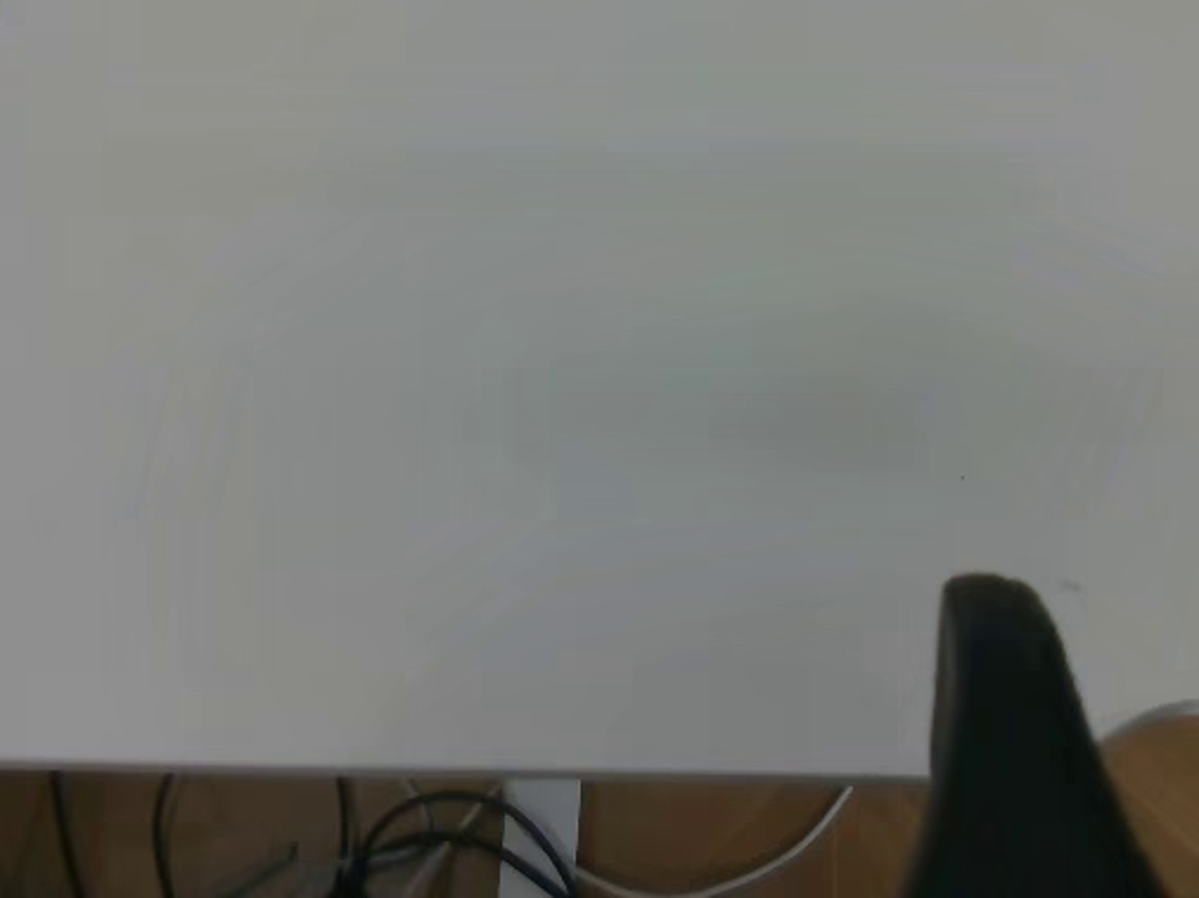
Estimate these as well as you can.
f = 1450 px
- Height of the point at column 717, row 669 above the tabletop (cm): 0.0
